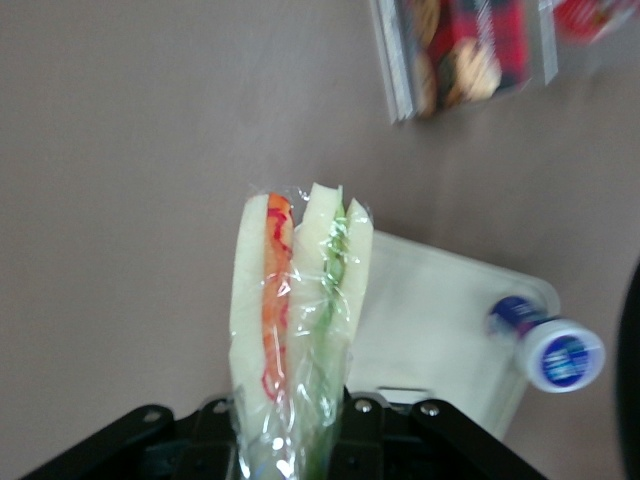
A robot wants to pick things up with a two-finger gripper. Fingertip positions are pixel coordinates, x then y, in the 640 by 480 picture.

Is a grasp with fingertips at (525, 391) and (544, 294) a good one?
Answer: Yes

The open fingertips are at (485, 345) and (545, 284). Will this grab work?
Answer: No

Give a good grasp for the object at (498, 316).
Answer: [[510, 378], [576, 308]]

